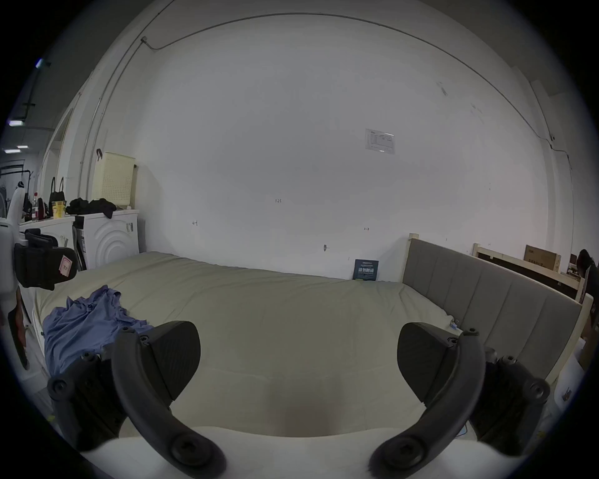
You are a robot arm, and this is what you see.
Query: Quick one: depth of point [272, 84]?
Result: I'd say 1018 millimeters.
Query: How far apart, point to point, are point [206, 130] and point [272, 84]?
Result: ~626 millimeters
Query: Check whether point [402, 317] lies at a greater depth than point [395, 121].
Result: no
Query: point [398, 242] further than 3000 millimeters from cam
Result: no
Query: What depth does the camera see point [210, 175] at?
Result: I'd say 1157 millimeters.
